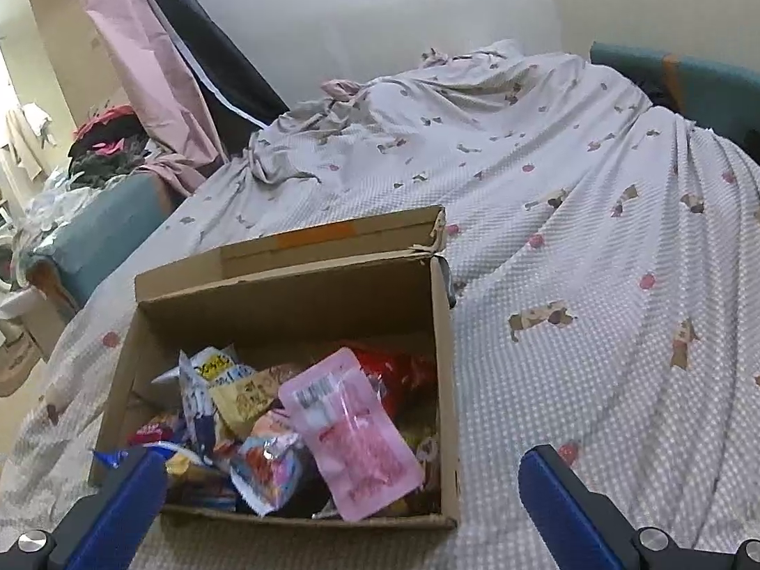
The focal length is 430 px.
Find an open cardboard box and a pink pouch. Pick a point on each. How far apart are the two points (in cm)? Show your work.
Open cardboard box: pixel (290, 311), depth ≈ 37.1 cm
Pink pouch: pixel (353, 436), depth ≈ 27.2 cm
Gap in the image plane ≈ 9.9 cm
Depth gap = 37.1 − 27.2 = 9.9 cm
Distance = √(gap in the image plane² + depth gap²) = √(9.9² + 9.9²) = 14.0 cm
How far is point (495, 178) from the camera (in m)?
0.659
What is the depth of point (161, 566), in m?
0.299
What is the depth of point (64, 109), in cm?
241.0
